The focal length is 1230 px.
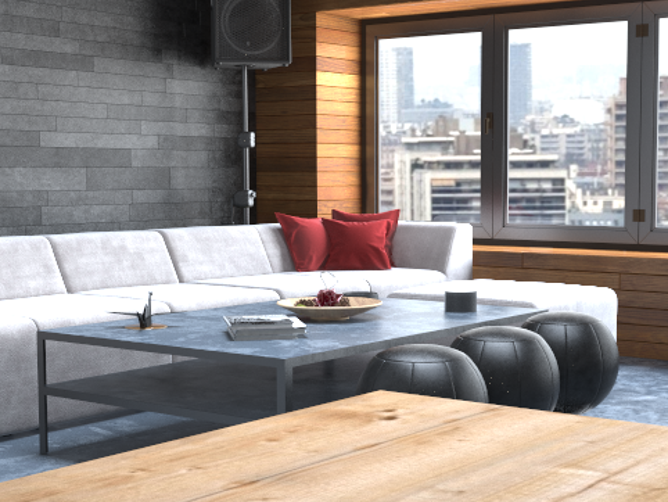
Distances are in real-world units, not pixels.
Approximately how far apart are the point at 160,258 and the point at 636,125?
2.75 metres

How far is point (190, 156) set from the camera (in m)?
7.52

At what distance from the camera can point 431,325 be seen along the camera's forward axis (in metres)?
4.36

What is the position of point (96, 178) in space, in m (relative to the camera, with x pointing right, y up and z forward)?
(-1.32, 0.40, 6.96)

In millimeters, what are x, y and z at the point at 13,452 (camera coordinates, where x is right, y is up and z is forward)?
(-1112, -702, 4332)

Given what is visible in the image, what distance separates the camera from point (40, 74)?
6.64 metres

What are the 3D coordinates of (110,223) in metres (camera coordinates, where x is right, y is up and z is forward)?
(-1.26, 0.15, 7.05)

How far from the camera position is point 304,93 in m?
7.71

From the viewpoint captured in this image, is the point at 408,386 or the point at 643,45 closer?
the point at 408,386

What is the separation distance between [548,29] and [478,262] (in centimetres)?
143

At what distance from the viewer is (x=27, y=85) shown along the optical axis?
6572 millimetres

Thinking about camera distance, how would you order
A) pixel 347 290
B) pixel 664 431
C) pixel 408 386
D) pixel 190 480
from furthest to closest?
pixel 347 290
pixel 408 386
pixel 664 431
pixel 190 480

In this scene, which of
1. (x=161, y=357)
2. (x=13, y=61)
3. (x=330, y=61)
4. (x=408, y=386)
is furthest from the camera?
(x=330, y=61)

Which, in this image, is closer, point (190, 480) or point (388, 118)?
point (190, 480)

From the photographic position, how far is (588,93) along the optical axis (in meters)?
7.01

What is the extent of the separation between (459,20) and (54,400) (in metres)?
3.90

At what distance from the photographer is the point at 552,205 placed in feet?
23.6

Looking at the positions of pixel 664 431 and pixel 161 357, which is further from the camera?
pixel 161 357

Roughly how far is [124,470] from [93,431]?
3.74 meters

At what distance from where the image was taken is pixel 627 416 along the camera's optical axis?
4836 millimetres

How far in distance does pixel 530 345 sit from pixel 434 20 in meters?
4.08

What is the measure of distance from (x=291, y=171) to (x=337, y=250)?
3.93 feet

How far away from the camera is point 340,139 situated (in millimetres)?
7847
